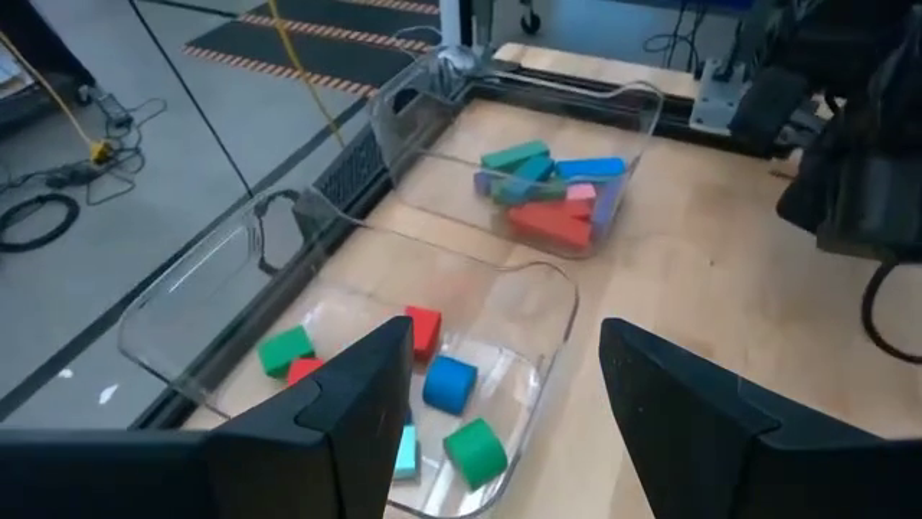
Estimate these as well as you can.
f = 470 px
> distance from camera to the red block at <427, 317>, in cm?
36.9 cm
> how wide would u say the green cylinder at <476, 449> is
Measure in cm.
3.2 cm
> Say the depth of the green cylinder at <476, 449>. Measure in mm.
299 mm
